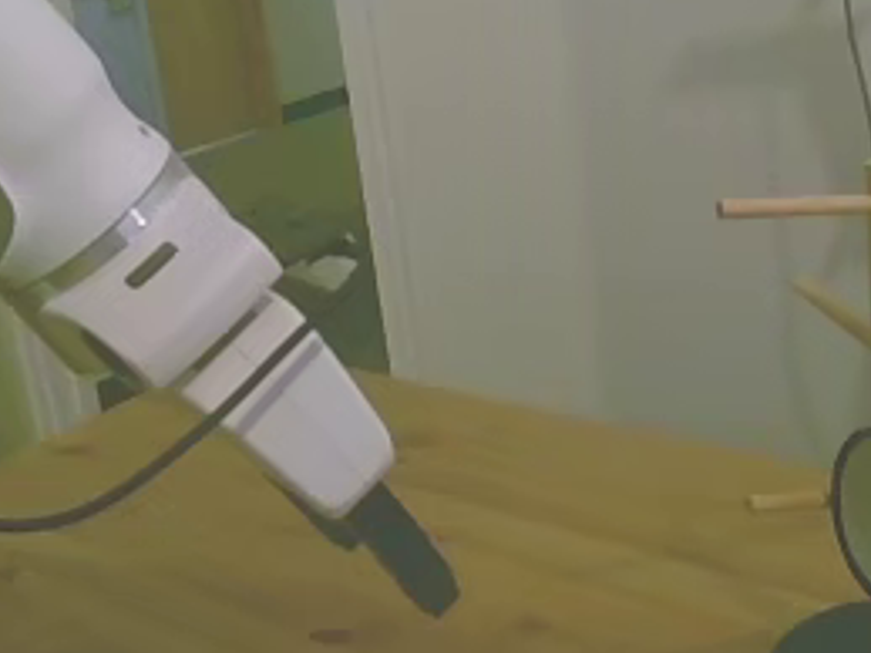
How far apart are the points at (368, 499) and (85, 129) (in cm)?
18.6
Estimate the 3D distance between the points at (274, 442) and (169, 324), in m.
0.056
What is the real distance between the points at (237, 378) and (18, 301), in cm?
10.1
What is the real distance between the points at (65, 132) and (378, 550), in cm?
21.3
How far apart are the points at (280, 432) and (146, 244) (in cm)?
8.8
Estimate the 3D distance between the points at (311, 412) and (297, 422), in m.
0.006
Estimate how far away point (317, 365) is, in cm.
47.7
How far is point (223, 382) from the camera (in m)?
0.466
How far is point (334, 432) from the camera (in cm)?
48.0
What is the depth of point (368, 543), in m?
0.543
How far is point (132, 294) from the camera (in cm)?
47.7
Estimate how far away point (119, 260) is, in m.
0.490
